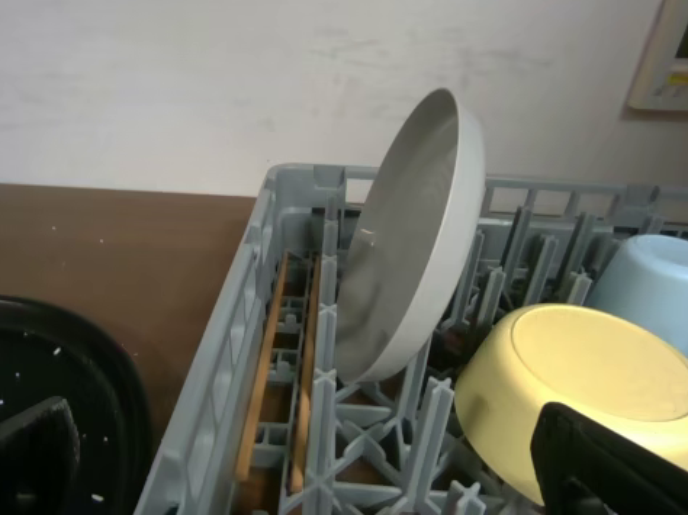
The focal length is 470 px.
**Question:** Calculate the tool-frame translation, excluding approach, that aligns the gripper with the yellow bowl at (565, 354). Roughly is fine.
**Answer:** Right 0.13 m, then down 0.07 m.

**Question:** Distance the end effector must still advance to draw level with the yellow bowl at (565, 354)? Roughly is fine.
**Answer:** 0.12 m.

